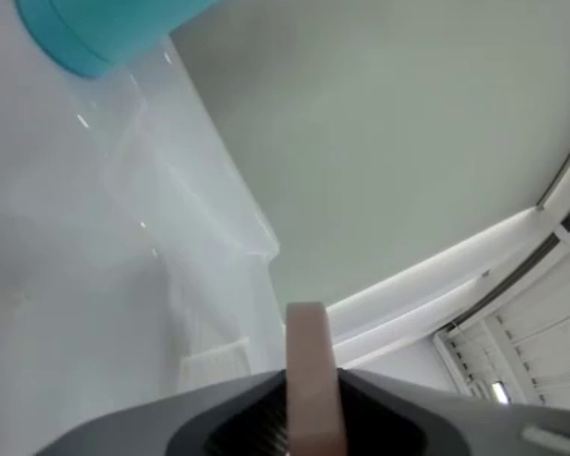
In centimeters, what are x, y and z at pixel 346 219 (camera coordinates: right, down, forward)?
(18.0, -2.9, 65.1)

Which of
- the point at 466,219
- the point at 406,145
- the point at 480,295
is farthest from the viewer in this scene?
the point at 480,295

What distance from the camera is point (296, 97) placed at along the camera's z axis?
370mm

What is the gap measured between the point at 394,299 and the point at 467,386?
3.78 metres

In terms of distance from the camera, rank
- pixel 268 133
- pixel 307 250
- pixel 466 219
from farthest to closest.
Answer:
pixel 466 219 > pixel 307 250 > pixel 268 133

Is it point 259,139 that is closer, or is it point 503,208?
point 259,139

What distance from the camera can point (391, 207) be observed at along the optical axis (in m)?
0.67

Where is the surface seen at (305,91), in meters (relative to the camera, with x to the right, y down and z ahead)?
(0.033, -0.236, 0.367)

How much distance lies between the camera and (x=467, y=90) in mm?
415

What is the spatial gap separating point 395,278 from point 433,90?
3.007ft

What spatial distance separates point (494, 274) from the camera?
1.73m

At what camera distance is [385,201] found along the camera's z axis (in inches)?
25.13

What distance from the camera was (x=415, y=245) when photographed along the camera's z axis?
0.92 m

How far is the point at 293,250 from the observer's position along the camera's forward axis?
68.6cm

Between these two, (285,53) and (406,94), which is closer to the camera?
(285,53)

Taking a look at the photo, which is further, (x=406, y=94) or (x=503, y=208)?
(x=503, y=208)

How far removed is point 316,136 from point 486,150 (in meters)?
0.62

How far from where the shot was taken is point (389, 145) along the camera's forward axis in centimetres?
49.5

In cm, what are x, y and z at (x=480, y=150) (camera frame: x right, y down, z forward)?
(62.3, -27.8, 57.7)

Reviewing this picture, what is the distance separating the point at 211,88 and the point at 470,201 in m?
1.00

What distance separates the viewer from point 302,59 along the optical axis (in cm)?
32.5

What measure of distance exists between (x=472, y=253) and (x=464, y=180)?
2.157 feet

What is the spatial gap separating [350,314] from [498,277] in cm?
193.2
